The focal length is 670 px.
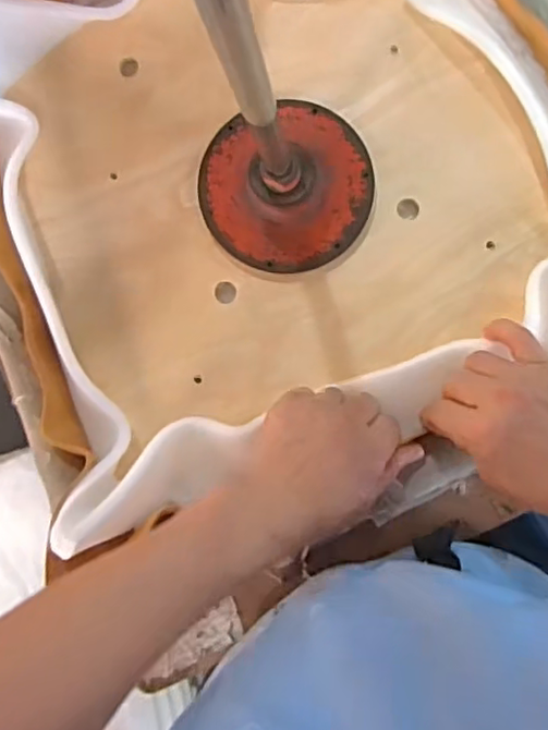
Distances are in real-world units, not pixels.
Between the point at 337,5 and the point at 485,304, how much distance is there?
0.291 meters

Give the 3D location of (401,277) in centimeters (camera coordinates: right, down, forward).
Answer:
(10.9, -7.8, 55.1)

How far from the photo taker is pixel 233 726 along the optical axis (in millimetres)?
335

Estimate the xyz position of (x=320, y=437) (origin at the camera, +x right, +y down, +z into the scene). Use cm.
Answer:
(3.4, 4.5, 47.7)

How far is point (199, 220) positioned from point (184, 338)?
101 millimetres

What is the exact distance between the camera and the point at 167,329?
578mm

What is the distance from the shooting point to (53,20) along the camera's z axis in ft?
1.749

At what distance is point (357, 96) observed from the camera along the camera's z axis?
0.540 metres

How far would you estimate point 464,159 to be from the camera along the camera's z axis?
21.09 inches

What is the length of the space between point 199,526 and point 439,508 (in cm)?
24.8

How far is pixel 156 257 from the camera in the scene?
1.876 feet

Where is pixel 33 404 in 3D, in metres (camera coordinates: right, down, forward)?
(-0.194, 0.025, 0.565)

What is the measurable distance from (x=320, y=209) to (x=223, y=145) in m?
0.099

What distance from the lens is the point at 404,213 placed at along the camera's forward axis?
0.544 m

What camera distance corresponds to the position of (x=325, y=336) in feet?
1.804

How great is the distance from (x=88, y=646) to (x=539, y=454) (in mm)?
284

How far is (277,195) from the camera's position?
50.7cm

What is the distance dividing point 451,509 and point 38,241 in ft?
1.401
